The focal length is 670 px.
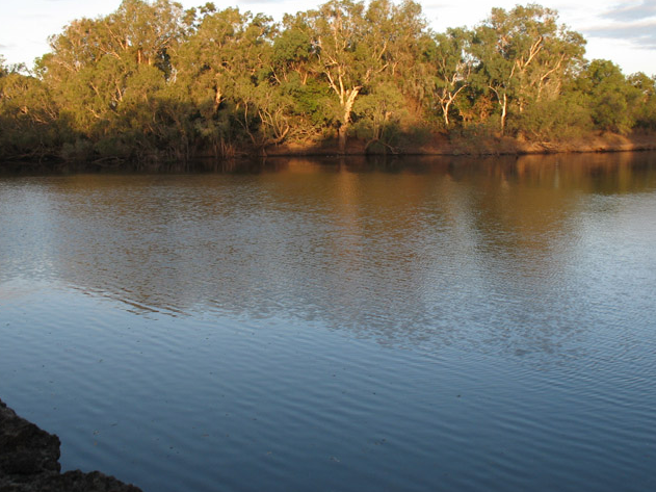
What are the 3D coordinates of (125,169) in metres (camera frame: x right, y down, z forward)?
(-15.50, -5.90, 51.65)

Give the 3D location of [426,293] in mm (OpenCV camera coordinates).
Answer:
(2032, 981, 13880)

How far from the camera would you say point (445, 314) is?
12376mm

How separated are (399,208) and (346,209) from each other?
2206 mm

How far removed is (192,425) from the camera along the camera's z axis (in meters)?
7.92

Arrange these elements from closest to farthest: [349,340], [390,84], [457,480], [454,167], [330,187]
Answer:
[457,480] < [349,340] < [330,187] < [454,167] < [390,84]

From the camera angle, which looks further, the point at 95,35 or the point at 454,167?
the point at 95,35

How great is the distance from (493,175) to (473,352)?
112 feet

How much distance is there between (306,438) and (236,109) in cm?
5432

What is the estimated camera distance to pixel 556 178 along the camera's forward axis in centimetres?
3991

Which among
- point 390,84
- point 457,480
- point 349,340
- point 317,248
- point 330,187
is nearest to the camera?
point 457,480

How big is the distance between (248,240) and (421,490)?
14.2 m

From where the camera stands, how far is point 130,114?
56.5 metres

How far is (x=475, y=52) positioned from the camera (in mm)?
61893

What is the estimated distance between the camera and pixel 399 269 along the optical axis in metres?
16.2

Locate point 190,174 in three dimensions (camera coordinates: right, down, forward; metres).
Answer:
(-9.13, -4.79, 44.93)

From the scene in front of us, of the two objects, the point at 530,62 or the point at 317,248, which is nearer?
the point at 317,248

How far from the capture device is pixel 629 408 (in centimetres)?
827

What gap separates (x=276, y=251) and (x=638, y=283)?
9055 millimetres

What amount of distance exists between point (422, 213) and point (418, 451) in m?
18.8

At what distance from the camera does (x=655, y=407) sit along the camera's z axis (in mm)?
8287

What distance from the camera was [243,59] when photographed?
59196 mm

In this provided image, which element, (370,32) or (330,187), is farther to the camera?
(370,32)
